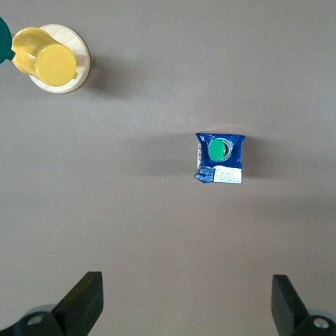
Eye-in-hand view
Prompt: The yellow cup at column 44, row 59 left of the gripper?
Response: Yes

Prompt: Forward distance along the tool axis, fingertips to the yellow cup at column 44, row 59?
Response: The yellow cup at column 44, row 59: 28.2 centimetres.

